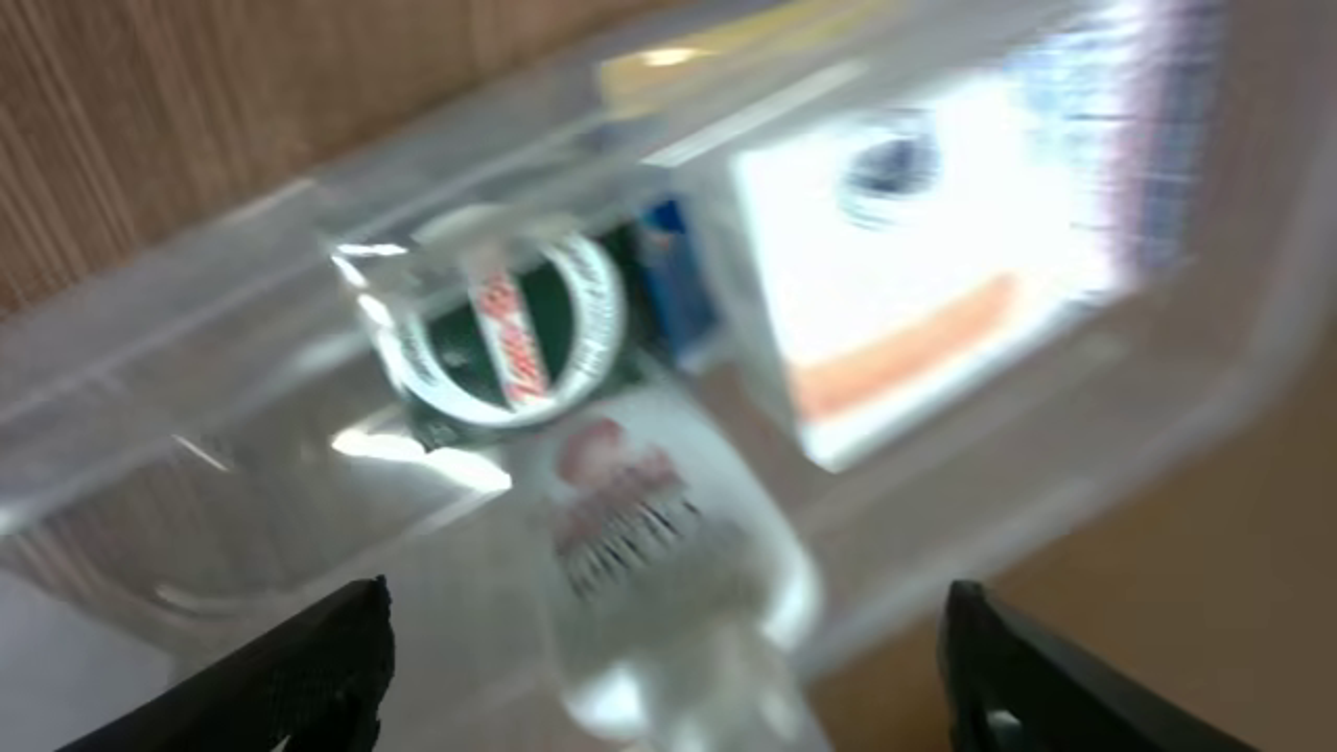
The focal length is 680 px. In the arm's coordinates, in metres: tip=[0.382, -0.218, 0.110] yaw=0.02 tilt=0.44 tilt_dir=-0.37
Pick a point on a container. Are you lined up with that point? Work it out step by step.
Container: at (224, 483)
Going straight down, the gripper lands at: (519, 319)
Error right in the image ≈ -0.082 m
Error up in the image ≈ -0.051 m
Image right, in the arm's axes = (cos(yaw), sin(yaw)) = (cos(0.02), sin(0.02)) = (1.000, 0.020)
Image up, in the arm's axes = (-sin(yaw), cos(yaw)) = (-0.020, 1.000)
Move = error right · image right + error up · image up = -0.082 · (1.000, 0.020) + (-0.051) · (-0.020, 1.000) = (-0.081, -0.053) m
New position = tip + move = (0.382, -0.218) + (-0.081, -0.053) = (0.301, -0.271) m
Distance to move = √((-0.081)² + (-0.053)²) = 0.097 m
Lined up (within 0.02 m)? 0.097 ≥ 0.02, so no
